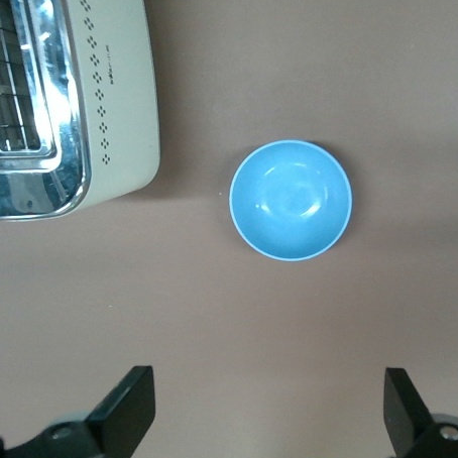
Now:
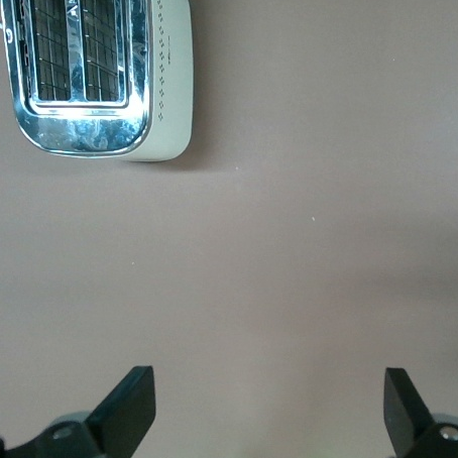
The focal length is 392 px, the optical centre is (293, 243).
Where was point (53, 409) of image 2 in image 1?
hidden
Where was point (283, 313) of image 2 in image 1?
[287, 354]
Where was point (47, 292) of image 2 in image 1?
[19, 339]
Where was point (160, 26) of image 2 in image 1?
[90, 36]
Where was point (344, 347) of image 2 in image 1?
[358, 388]
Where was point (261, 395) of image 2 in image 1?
[267, 440]
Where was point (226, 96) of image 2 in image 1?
[199, 105]
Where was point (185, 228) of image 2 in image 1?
[165, 265]
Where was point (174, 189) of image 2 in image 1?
[147, 221]
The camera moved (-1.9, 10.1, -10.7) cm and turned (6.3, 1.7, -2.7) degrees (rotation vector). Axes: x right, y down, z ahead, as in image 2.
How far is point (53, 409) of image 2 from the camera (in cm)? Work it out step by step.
Same point in image 1: hidden, so can't triangulate
Depth by eye ≈ 67.8 cm
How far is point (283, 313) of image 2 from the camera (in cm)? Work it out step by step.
Same point in image 1: (287, 354)
Lens distortion: small
Without the rotation = (287, 354) rotated by (-6.3, -1.7, 2.7) degrees = (268, 402)
Parallax in y = 402 - 313 = 89 px
Pixels from centre = 402 - 243 = 159 px
Depth = (focal length × move down - pixels from centre × move ahead) / parallax = (392 × 10.1 - 159 × (-10.7)) / 89 = (3959.2 - (-1701.3)) / 89 = 5660.5 / 89 = 63.6 cm
